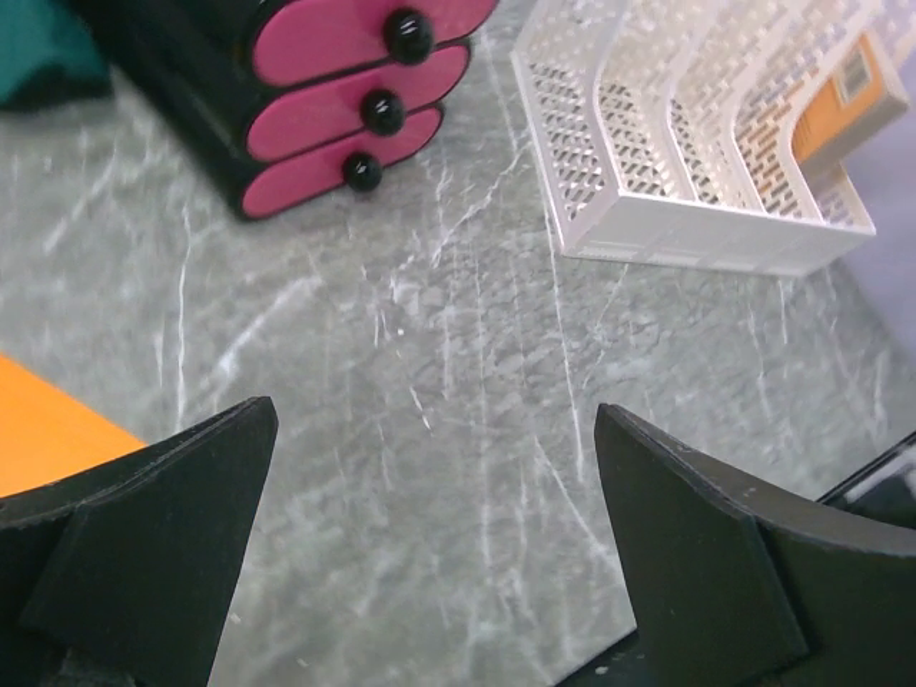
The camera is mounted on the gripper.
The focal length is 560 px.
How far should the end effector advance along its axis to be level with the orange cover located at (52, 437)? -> 0.072 m
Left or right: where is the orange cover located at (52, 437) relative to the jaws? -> left
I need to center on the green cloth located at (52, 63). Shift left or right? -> left
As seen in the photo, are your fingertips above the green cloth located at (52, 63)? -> no
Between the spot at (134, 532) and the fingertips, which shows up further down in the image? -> the spot at (134, 532)
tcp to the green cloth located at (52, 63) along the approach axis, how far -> 0.266 m
